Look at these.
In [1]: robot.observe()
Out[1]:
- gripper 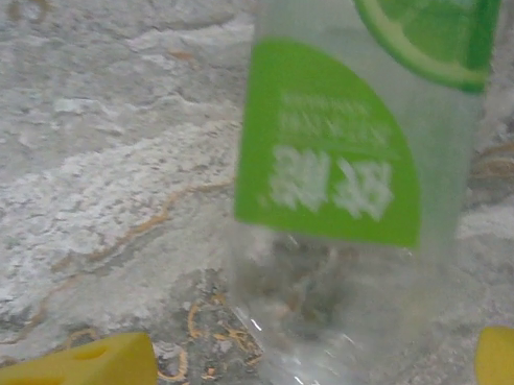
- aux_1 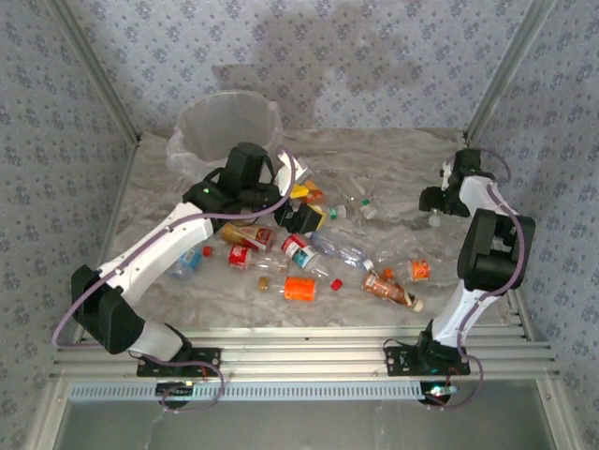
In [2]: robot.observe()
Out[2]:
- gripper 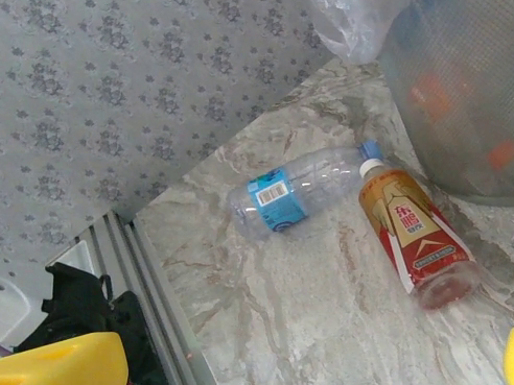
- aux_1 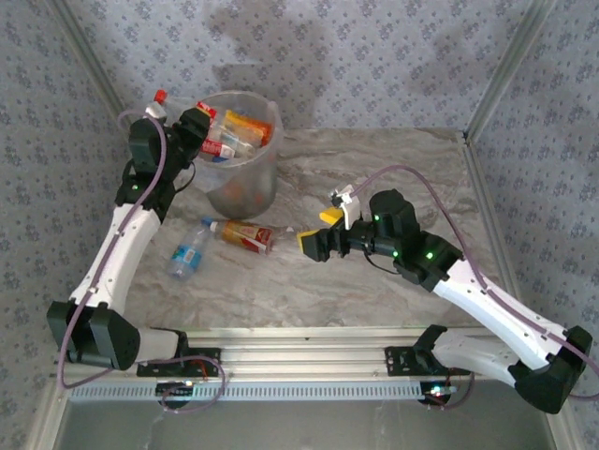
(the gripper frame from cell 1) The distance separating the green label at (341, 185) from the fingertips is 3.8 cm.
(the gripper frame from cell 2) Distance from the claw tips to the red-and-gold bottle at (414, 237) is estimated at 28.9 cm.
